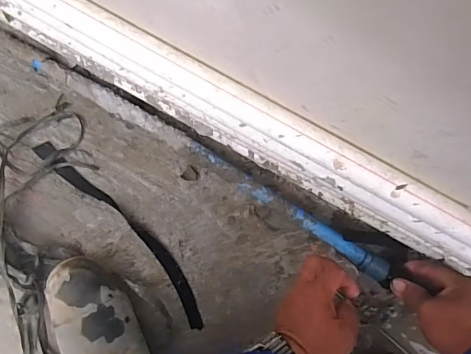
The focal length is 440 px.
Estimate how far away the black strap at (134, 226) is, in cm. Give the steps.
Endpoints: (42, 142), (203, 323)
Real size ≈ 35.4 cm
Size in the image = √((203 - 42)² + (323 - 142)²) = 242 px
Distance from the camera = focal length × real size / size in the image = 440 × 35.4 / 242 = 64.4 cm
